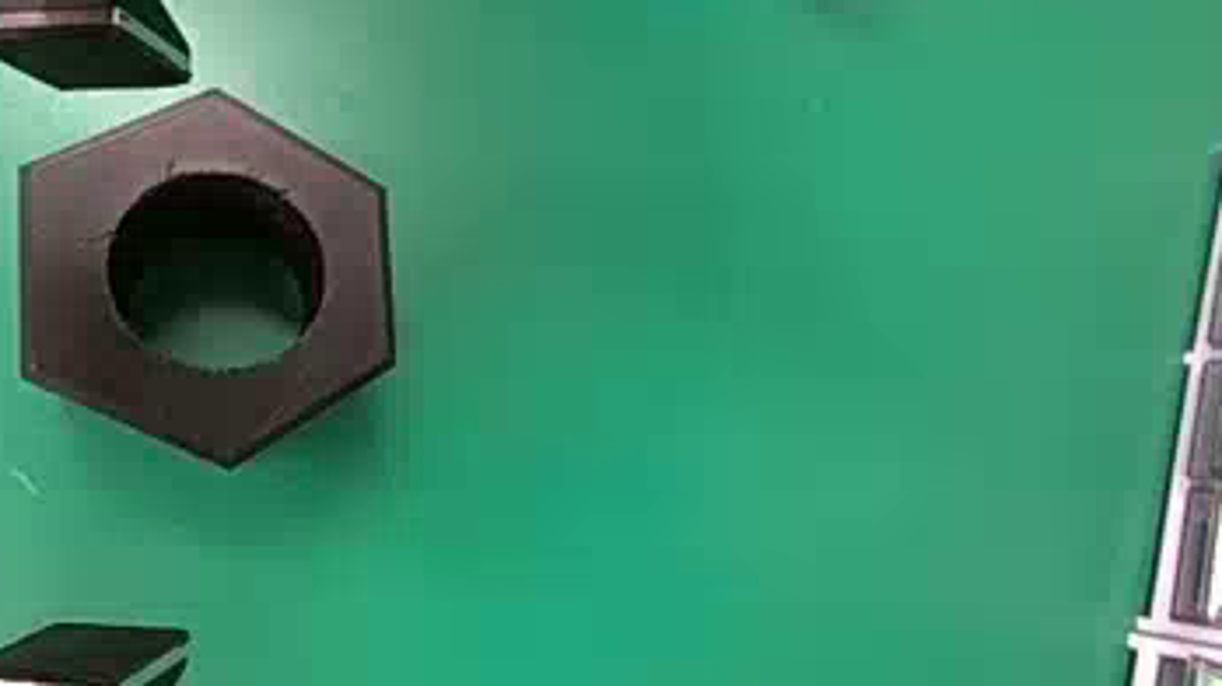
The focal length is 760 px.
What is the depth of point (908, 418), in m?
0.351
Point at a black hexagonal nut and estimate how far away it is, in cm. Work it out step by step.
Location: (208, 148)
Edge pixels: (208, 92), (208, 456)
Apparent span = 456 - 92 = 364 px
Physical span ≈ 9.1 cm
Depth = focal length * physical span / apparent span = 760 * 9.1 / 364 = 19.0 cm
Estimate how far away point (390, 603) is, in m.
0.249
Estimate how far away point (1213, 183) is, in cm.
47.4
